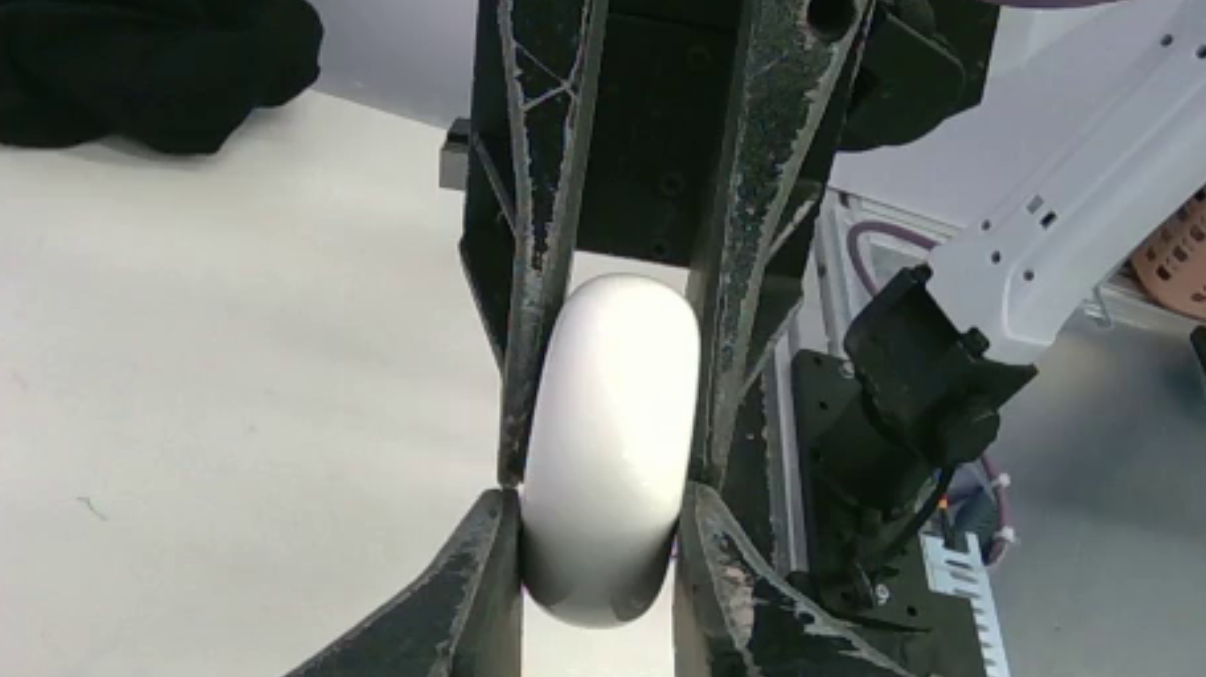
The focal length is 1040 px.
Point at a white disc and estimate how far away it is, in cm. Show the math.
Location: (617, 387)
Edges: (582, 625), (635, 277)
Apparent size = sqrt((635 - 582)^2 + (625 - 277)^2) = 352 px
Real size ≈ 4.6 cm
Distance from the camera = focal length * real size / apparent size = 1040 * 4.6 / 352 = 13.6 cm
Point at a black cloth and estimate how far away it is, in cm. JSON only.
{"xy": [64, 30], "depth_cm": 56.6}
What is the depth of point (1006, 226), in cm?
48.9
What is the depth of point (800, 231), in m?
0.20
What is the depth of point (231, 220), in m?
0.61
